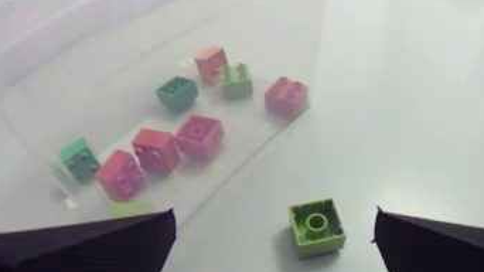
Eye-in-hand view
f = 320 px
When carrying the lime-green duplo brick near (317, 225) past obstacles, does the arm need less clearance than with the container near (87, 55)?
yes
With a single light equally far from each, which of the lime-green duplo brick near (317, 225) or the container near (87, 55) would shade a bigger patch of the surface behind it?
the container
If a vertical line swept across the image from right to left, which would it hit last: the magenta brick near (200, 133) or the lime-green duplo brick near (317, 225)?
the magenta brick
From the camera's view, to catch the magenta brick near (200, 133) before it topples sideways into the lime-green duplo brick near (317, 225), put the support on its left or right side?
right
